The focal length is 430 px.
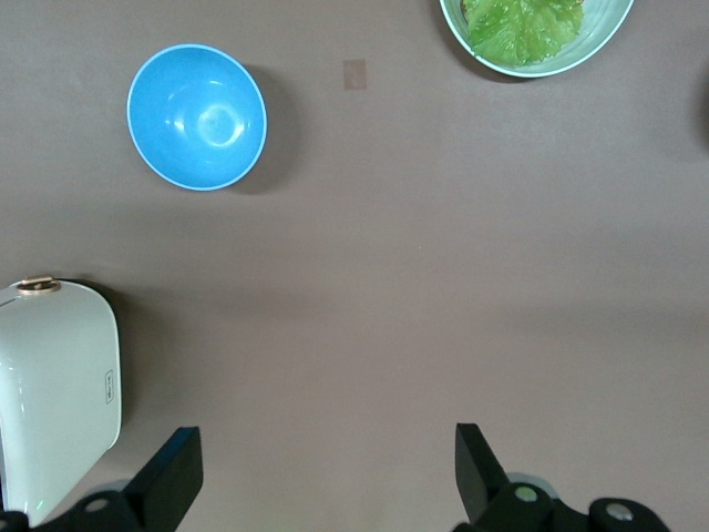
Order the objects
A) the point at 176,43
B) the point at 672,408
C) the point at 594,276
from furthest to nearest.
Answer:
the point at 672,408 > the point at 594,276 > the point at 176,43

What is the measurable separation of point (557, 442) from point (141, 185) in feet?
2.020

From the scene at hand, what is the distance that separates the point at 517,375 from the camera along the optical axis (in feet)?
1.790

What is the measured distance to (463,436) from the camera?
0.138 meters

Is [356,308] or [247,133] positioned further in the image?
[356,308]

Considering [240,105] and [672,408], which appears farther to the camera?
[672,408]

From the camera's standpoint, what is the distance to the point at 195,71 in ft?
1.434

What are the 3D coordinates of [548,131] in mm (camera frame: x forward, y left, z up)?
(468, -209, 153)

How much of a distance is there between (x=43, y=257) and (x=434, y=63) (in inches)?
19.83

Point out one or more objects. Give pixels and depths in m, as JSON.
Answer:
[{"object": "white appliance", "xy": [55, 388], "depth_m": 0.413}]

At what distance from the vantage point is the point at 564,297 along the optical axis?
0.517 m

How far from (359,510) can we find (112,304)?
433 mm

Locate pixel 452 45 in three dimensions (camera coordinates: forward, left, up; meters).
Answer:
(0.446, -0.099, 0.235)

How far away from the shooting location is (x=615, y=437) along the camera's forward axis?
568 mm

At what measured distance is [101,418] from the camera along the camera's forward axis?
0.486 meters

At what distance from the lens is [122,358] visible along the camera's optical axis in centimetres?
54.3

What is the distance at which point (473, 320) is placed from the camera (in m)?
0.527

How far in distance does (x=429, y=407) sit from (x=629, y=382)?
25.9 cm
